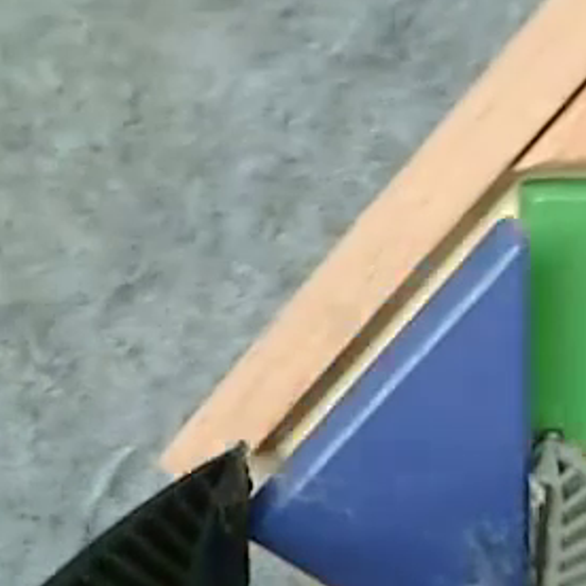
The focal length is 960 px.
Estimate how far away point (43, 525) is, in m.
0.153
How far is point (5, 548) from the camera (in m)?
0.156
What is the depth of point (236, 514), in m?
0.120
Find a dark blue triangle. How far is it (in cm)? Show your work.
Position in the image: (400, 497)
Edge pixels: (292, 455), (528, 457)
Apparent size = √((528 - 292)² + (457 - 455)²) = 236 px
Physical size ≈ 3.0 cm
Distance = focal length × physical size / apparent size = 960 × 3.0 / 236 = 12.2 cm
